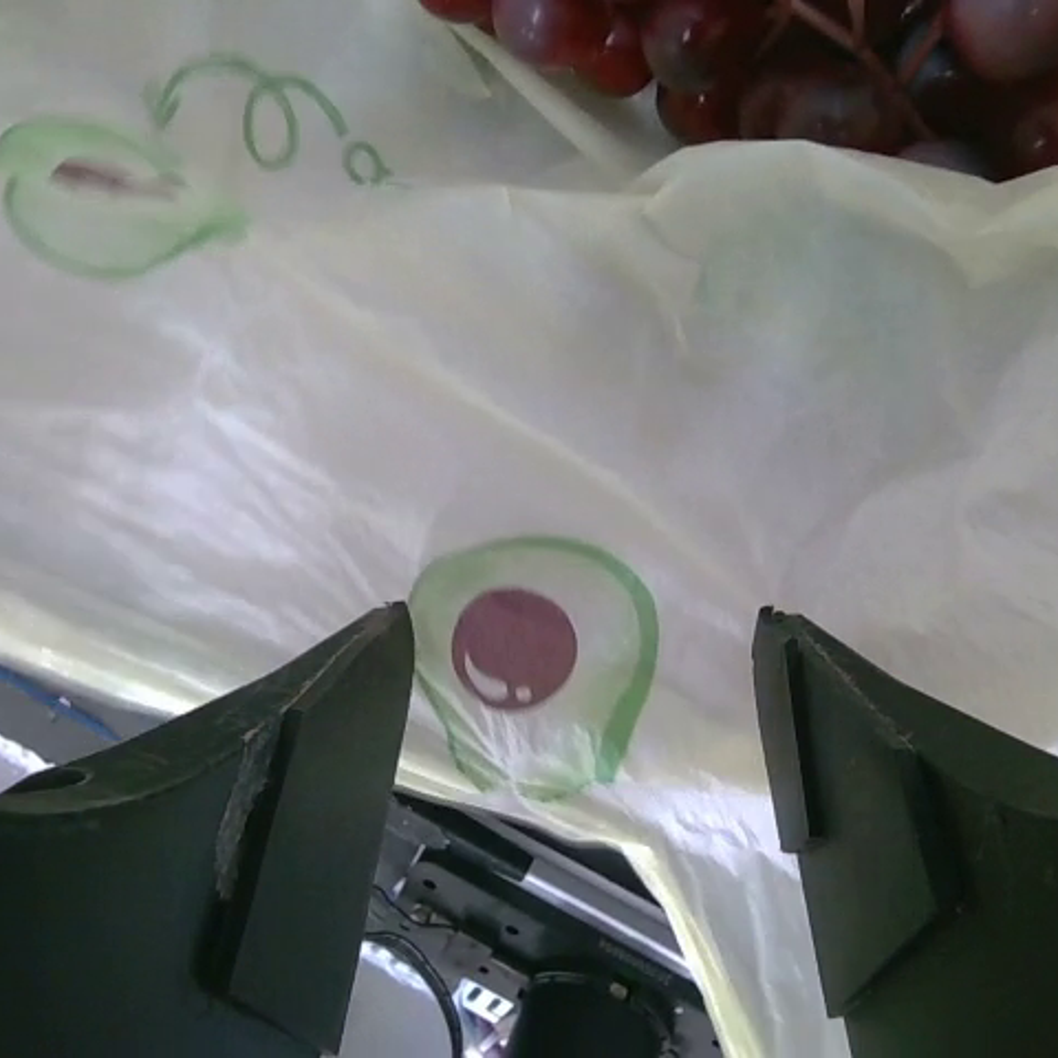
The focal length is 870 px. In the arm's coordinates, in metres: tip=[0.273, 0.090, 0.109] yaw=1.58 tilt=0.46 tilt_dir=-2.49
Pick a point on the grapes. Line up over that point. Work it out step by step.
Grapes: pixel (840, 56)
Spot straight below the gripper: (610, 582)
Offset right in the image ≈ 0.029 m
Offset up in the image ≈ 0.088 m
Image right, in the arm's axes = (cos(yaw), sin(yaw)) = (cos(1.58), sin(1.58)) = (-0.009, 1.000)
Image up, in the arm's axes = (-sin(yaw), cos(yaw)) = (-1.000, -0.009)
Move = offset right × image right + offset up × image up = 0.029 × (-0.009, 1.000) + 0.088 × (-1.000, -0.009) = (-0.088, 0.028) m
Goal = tip + move = (0.273, 0.090) + (-0.088, 0.028) = (0.185, 0.118) m
Distance to move = √((-0.088)² + 0.028²) = 0.092 m
Already lined up (within 0.02 m)? 0.092 ≥ 0.02, so no
